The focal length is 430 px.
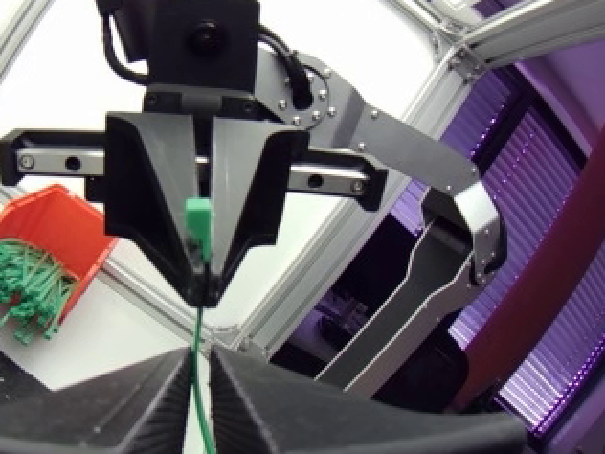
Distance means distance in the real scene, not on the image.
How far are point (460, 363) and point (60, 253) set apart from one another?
1.34 meters

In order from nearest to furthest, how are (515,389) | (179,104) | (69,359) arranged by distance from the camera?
(179,104) → (69,359) → (515,389)

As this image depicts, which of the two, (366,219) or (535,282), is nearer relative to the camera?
(366,219)

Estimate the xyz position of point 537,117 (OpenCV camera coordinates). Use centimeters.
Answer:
(161.0, -71.2, 255.3)

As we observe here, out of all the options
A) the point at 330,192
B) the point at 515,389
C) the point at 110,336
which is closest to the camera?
the point at 330,192

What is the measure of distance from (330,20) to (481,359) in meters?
2.06

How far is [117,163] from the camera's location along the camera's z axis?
0.475 ft

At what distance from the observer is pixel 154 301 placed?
754mm

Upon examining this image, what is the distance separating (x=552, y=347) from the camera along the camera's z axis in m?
2.82

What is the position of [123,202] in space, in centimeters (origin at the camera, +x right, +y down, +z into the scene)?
(-6.5, -1.0, 15.0)

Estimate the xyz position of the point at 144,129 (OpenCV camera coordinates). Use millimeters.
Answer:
(-51, -33, 134)

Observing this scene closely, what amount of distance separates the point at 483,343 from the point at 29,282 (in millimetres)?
2324

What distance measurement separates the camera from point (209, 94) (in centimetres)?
16.8

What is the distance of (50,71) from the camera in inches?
26.91

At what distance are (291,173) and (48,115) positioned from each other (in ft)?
2.37

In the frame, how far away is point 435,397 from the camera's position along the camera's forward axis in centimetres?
142.2

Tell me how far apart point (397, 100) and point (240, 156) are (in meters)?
0.71

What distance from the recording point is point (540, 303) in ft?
7.05

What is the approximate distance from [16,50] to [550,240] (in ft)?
8.71

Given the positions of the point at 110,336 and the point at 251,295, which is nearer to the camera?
the point at 110,336

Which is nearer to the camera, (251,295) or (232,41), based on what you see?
(232,41)

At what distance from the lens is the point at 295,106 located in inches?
11.29

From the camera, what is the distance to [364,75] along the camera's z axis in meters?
0.77
